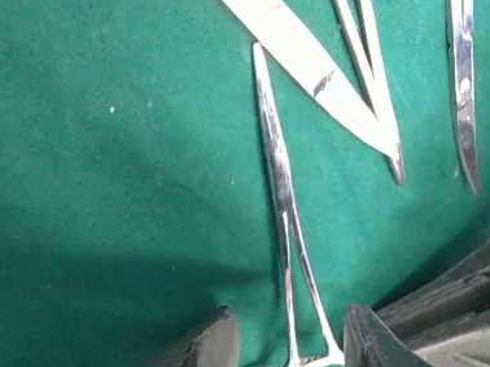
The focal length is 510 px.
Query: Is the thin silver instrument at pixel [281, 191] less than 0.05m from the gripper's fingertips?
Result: yes
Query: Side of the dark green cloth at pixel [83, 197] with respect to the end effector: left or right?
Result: left
